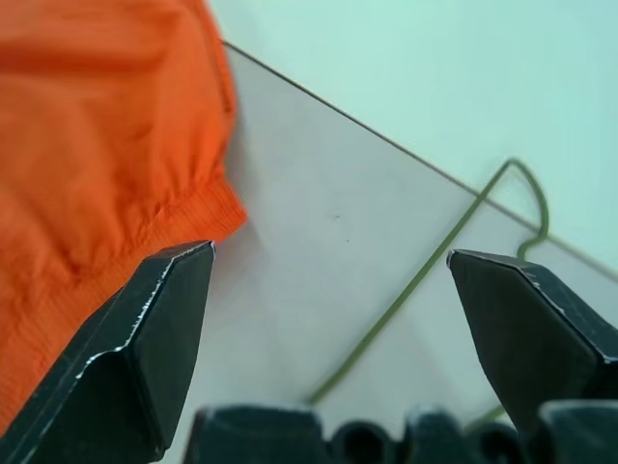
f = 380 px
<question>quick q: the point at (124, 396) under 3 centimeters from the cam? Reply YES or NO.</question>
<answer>NO</answer>
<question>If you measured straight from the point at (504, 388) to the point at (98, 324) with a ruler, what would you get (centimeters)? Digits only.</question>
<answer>7.8</answer>
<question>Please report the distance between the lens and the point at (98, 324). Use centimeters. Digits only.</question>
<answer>6.1</answer>
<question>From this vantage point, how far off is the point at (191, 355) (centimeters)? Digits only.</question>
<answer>8.2</answer>
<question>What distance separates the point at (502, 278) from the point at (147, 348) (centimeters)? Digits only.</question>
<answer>7.0</answer>
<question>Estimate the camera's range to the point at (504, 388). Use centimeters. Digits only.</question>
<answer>7.8</answer>
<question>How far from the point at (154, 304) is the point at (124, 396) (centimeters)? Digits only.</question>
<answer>1.5</answer>
